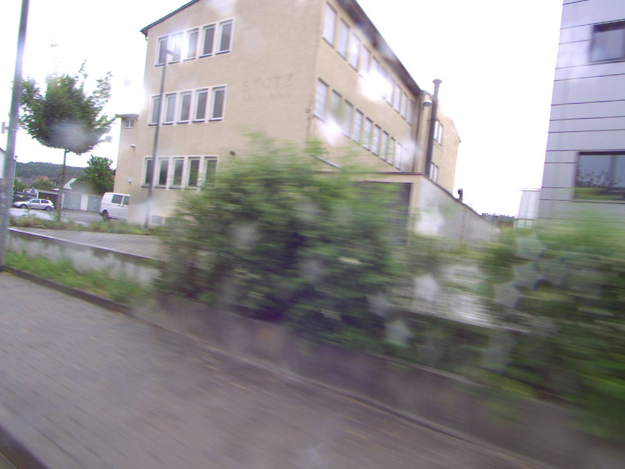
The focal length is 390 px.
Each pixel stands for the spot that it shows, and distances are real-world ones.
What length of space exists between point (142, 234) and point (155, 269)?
8202 mm

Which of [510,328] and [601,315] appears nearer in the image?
[601,315]

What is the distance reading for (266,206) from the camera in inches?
136

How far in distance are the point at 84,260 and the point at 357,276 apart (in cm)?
582

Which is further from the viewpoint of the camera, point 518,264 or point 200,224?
point 200,224

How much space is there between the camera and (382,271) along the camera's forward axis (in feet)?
12.0

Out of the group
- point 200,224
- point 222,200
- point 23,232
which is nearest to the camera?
point 222,200

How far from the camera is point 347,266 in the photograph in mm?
3426

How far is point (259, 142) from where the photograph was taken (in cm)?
398

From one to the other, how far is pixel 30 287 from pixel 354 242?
5.94 meters

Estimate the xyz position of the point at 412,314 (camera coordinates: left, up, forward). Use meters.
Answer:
(-0.91, -0.70, 3.44)

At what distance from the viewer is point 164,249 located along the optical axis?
5.08 meters

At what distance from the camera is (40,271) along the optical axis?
6930 millimetres

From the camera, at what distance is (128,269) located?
6352mm

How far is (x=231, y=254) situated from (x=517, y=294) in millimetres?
2702

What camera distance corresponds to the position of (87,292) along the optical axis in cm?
601

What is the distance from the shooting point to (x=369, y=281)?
3.42 meters

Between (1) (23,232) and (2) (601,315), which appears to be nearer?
(2) (601,315)

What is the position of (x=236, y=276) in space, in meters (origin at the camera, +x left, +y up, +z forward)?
(0.79, -0.43, 4.11)

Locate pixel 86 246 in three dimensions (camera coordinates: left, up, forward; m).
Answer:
(4.85, -0.25, 8.54)

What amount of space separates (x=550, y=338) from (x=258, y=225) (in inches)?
112

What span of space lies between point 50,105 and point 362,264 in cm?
1284

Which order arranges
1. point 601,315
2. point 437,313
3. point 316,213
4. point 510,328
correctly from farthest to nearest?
point 316,213, point 437,313, point 510,328, point 601,315
